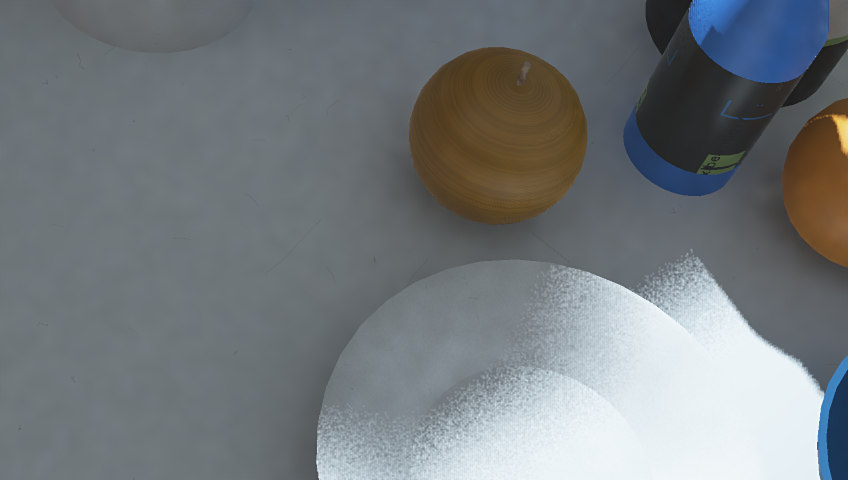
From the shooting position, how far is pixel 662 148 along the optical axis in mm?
479

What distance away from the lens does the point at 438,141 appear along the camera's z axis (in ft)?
1.404

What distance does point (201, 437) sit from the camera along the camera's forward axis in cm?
39.7

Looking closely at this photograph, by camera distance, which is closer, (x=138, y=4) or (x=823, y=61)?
(x=138, y=4)

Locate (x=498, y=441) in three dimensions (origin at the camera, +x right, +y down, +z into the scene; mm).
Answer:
(25, 68, 413)

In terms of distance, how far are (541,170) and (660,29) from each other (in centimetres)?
14.0

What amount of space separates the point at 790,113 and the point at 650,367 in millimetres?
163

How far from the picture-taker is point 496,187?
426mm

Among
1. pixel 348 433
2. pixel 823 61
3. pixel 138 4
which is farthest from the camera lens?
pixel 823 61

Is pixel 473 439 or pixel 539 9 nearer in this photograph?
pixel 473 439

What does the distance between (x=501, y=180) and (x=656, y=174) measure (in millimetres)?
94

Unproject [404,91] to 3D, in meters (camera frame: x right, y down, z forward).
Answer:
(-0.008, -0.060, 0.494)

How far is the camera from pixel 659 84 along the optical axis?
0.470 metres

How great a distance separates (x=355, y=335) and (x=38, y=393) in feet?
0.339

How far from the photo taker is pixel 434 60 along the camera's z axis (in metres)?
0.507

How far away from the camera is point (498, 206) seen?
0.433 meters

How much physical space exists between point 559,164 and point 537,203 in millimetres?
17

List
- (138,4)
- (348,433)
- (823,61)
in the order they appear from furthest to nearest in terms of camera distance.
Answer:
(823,61)
(138,4)
(348,433)

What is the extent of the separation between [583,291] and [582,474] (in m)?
0.065

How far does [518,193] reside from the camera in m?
0.428

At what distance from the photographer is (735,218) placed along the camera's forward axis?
1.619 feet

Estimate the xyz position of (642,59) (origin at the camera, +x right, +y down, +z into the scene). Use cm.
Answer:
(9.5, -7.8, 53.2)
